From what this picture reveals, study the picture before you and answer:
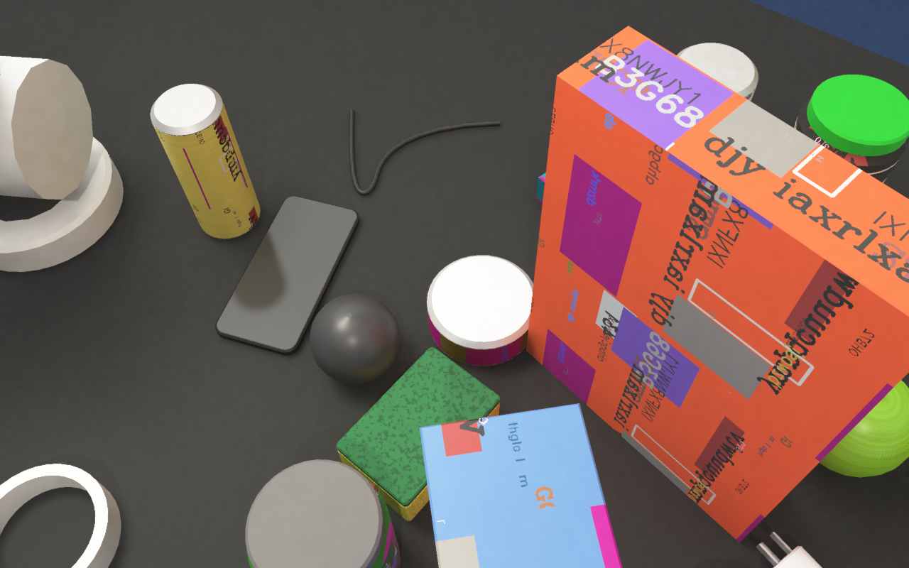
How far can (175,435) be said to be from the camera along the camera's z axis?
23.22 inches

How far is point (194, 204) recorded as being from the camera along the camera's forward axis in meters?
0.653

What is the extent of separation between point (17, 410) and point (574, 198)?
1.481 feet

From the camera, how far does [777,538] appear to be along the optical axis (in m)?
0.519

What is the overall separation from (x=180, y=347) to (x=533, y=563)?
440mm

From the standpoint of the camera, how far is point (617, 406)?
55.7 centimetres

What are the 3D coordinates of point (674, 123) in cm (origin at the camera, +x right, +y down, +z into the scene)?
(10.1, -7.4, 36.9)

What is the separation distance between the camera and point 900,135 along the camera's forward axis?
0.559m

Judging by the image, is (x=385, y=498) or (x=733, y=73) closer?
(x=385, y=498)

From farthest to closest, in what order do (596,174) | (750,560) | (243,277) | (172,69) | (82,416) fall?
(172,69) → (243,277) → (82,416) → (750,560) → (596,174)

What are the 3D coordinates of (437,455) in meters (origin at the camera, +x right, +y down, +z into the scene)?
(-0.006, 0.062, 0.287)

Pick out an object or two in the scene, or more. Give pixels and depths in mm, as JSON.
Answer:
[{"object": "sponge", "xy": [398, 424], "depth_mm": 551}]

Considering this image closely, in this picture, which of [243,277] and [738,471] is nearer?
[738,471]

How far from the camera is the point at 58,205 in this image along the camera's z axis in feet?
2.190

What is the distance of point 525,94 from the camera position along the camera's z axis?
30.62 inches

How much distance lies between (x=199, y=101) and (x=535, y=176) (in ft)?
0.964

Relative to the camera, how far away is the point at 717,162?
1.165ft

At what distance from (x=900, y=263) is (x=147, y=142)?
0.648 meters
